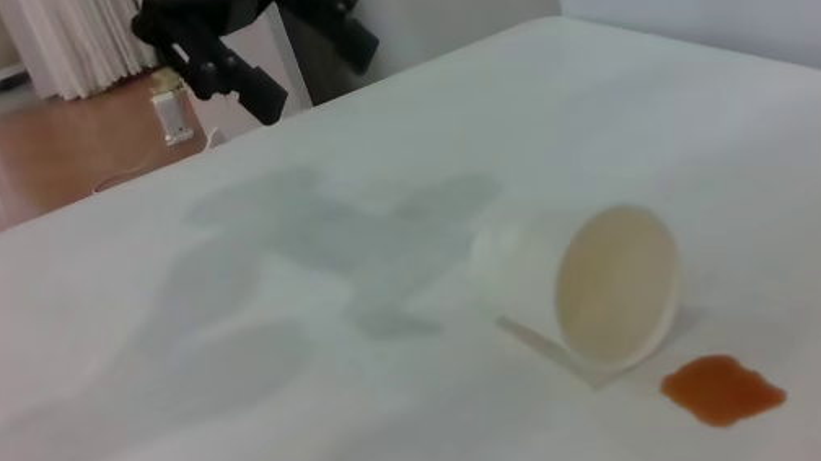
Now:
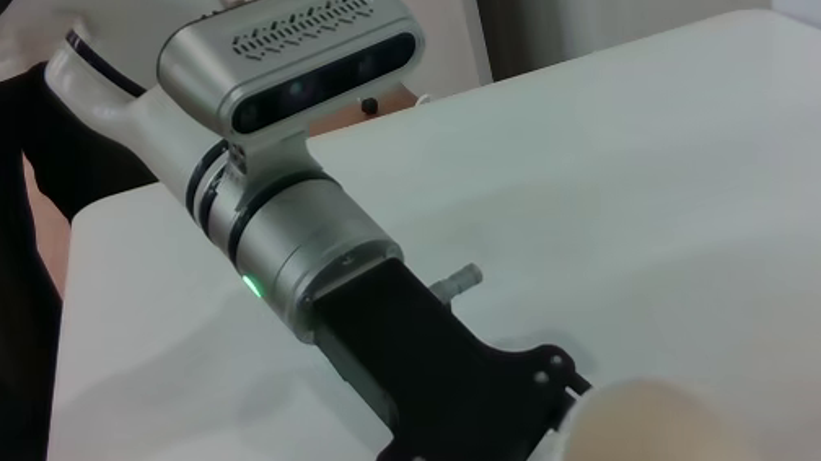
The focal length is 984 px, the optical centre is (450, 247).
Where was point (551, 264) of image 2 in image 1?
[394, 241]
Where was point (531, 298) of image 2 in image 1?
[380, 271]
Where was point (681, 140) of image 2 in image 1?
[498, 127]
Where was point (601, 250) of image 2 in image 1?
[439, 222]
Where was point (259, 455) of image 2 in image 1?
[135, 443]
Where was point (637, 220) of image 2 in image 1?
[468, 194]
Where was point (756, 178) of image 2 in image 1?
[567, 145]
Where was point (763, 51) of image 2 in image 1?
[560, 48]
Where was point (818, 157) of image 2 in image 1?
[617, 121]
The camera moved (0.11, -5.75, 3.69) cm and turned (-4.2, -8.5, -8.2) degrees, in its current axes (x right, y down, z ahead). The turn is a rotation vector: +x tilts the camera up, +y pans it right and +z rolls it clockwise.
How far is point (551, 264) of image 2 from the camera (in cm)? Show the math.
Same point in image 1: (394, 241)
Lens distortion: small
With the camera's turn undone = (394, 241) rotated by (4.2, 8.5, 8.2) degrees = (547, 171)
Parallax in y = 171 − 264 = -93 px
Pixels from centre = 171 − 247 = -76 px
Depth = (focal length × move down − pixels from centre × move ahead) / parallax = (984 × (-5.75) − (-76) × 3.69) / (-93) = (-5658 − (-280.44)) / (-93) = -5377.56 / (-93) = 57.8 cm
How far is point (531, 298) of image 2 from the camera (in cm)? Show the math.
Same point in image 1: (380, 271)
Lens distortion: small
With the camera's turn undone = (380, 271) rotated by (4.2, 8.5, 8.2) degrees = (528, 199)
Parallax in y = 199 − 298 = -99 px
Pixels from centre = 199 − 247 = -48 px
Depth = (focal length × move down − pixels from centre × move ahead) / parallax = (984 × (-5.75) − (-48) × 3.69) / (-99) = (-5658 − (-177.12)) / (-99) = -5480.88 / (-99) = 55.4 cm
